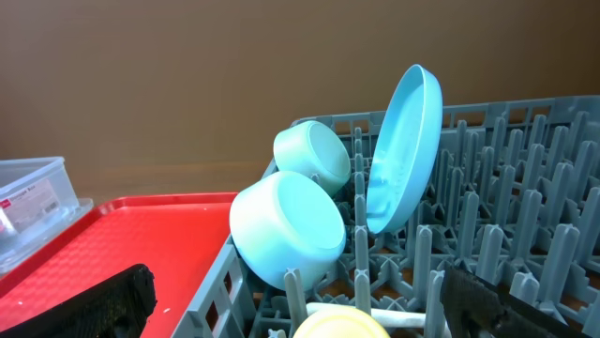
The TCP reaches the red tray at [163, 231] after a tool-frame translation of 20.6 cm to the left, 20.8 cm down and 30.8 cm forward.
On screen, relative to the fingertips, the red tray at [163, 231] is higher.
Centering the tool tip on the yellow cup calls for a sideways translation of 2.5 cm to the right.
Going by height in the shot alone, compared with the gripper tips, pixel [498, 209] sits higher.
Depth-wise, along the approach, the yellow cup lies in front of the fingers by 4.7 cm.
